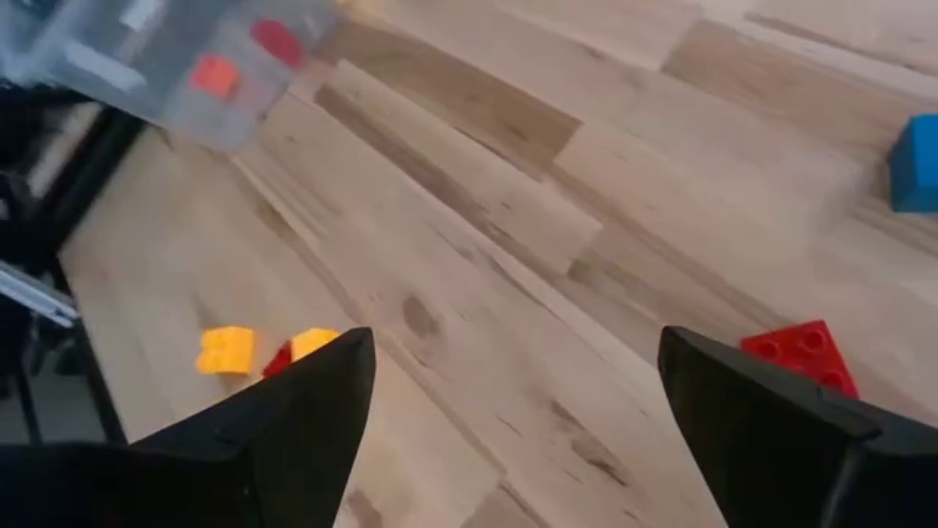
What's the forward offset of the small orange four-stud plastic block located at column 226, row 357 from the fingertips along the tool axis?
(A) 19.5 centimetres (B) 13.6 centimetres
A
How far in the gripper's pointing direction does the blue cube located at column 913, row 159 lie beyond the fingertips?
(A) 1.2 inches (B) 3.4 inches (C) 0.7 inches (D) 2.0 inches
B
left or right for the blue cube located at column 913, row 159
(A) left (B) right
B
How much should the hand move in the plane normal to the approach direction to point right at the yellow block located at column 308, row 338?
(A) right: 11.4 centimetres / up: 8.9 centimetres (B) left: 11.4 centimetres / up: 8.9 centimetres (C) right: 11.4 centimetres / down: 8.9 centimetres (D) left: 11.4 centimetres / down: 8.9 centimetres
D
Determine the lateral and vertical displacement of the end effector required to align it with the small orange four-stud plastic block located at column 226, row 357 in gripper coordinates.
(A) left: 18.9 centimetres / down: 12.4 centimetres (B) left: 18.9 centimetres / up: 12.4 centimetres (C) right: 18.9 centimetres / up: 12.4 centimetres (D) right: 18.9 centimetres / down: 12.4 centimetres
A
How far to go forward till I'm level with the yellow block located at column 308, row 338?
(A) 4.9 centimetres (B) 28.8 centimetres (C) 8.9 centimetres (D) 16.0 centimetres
D
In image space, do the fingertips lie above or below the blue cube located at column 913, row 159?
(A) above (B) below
B
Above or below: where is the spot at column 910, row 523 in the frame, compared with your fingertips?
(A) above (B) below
B
